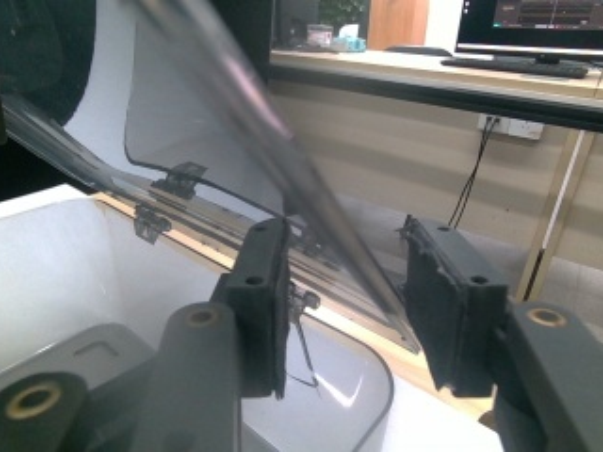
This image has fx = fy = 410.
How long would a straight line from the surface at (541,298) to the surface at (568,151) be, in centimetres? 57
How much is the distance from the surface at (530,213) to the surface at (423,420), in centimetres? 118
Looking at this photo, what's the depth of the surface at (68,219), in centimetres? 26
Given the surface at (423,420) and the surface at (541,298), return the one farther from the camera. surface at (541,298)
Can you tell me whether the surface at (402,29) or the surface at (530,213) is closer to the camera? surface at (530,213)
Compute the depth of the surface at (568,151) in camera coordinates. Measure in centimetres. 110
